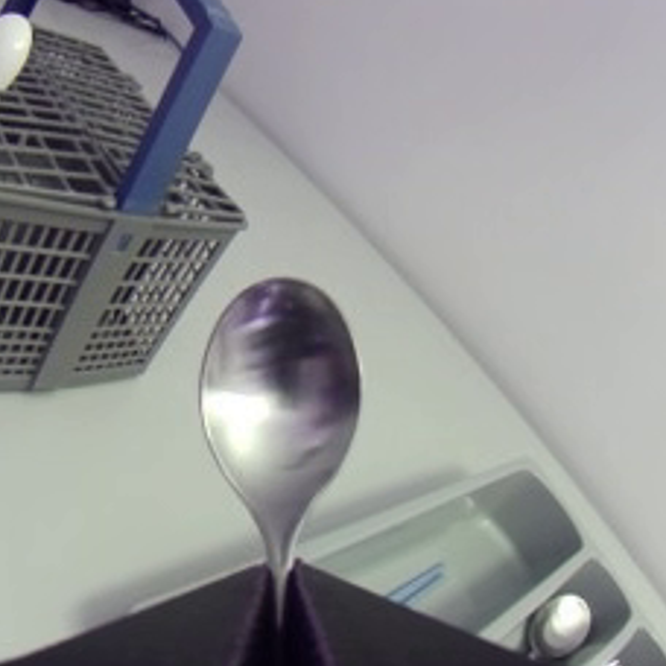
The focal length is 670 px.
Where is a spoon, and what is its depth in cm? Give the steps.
Position in the image: (278, 378)
Edges: (211, 446), (349, 446)
Size in pixels = 349 - 211 = 138 px
Actual size ≈ 2.2 cm
Distance from the camera = focal length × actual size / size in pixels = 670 × 2.2 / 138 = 10.7 cm
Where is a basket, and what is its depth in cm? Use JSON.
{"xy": [59, 223], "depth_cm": 25.1}
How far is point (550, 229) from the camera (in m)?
0.670
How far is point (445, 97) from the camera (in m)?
0.722
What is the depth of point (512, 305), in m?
0.710
